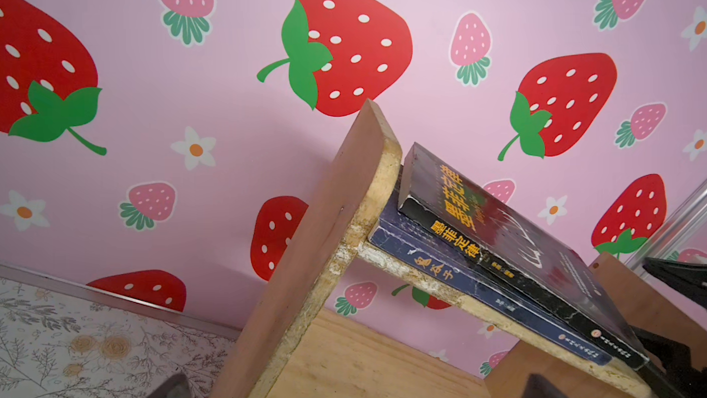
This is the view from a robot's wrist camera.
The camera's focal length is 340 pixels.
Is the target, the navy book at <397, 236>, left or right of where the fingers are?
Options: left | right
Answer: right
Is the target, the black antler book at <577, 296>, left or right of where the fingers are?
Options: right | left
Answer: right
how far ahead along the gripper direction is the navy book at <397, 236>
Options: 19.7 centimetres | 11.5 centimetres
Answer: 11.5 centimetres
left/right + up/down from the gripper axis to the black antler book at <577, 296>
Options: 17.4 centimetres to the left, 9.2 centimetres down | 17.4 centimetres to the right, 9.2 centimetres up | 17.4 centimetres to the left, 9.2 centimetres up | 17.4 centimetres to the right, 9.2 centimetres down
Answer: 17.4 centimetres to the right, 9.2 centimetres down
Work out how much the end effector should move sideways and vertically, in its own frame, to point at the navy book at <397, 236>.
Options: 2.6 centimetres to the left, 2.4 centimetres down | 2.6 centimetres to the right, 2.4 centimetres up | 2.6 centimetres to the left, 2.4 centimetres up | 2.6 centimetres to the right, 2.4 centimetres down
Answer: 2.6 centimetres to the right, 2.4 centimetres down
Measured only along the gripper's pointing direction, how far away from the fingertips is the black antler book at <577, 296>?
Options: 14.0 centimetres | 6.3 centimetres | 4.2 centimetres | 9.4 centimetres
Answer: 14.0 centimetres
